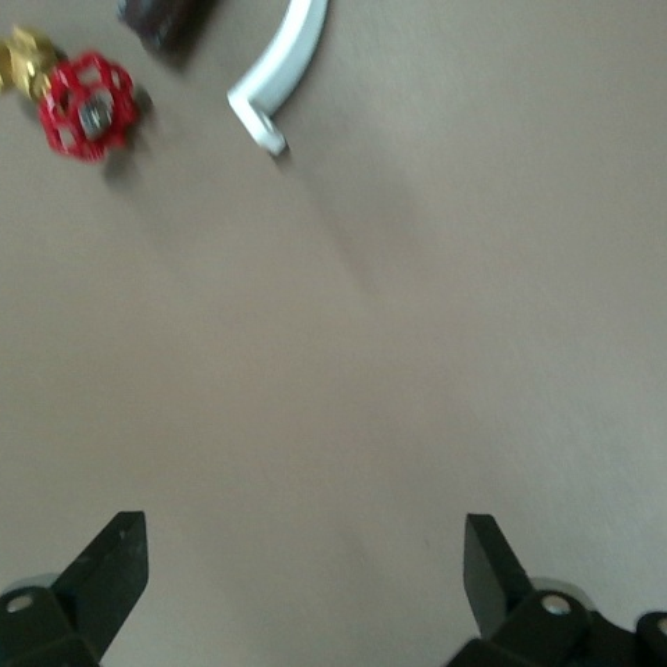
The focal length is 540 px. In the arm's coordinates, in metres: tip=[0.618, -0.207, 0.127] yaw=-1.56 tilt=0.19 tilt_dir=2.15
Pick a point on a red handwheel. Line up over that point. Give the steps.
Red handwheel: pixel (86, 103)
Spot straight below the gripper: (358, 407)
Gap right in the image ~ -0.119 m
Gap up in the image ~ 0.155 m
Image right, in the arm's axes = (cos(yaw), sin(yaw)) = (cos(-1.56), sin(-1.56)) = (0.011, -1.000)
Image up, in the arm's axes = (-sin(yaw), cos(yaw)) = (1.000, 0.011)
Move = gap right * image right + gap up * image up = -0.119 * (0.011, -1.000) + 0.155 * (1.000, 0.011) = (0.154, 0.121) m
Goal = tip + move = (0.618, -0.207) + (0.154, 0.121) = (0.772, -0.086) m
Length of the move = sqrt(0.154**2 + 0.121**2) = 0.196 m
Lined up before moving (within 0.02 m)? 0.196 >= 0.02, so no
